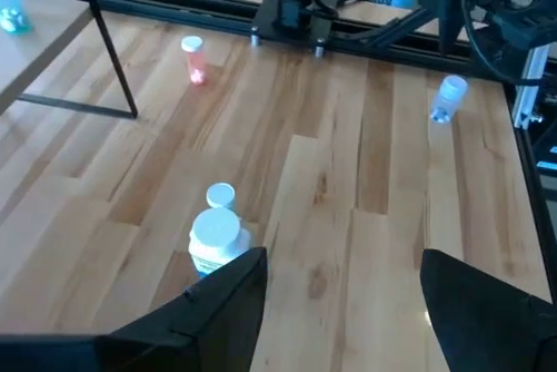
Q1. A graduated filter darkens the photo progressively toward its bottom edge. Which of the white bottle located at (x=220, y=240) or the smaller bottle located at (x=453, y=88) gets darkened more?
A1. The white bottle.

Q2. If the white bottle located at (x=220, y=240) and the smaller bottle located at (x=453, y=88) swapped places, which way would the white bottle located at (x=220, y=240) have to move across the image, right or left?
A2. Right.

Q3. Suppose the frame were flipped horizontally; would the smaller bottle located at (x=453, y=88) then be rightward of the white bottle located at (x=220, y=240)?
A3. No.

